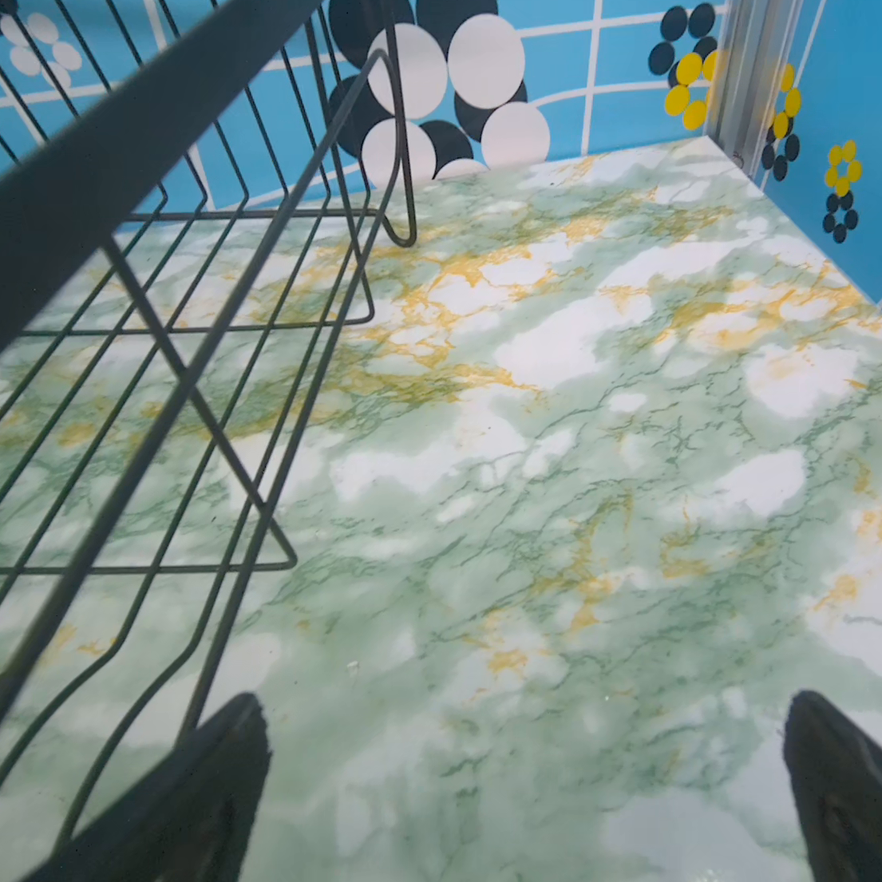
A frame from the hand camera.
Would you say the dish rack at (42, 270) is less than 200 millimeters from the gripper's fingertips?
Yes.
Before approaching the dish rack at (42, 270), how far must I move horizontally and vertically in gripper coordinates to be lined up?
Left: 64 millimeters, then up: 72 millimeters.
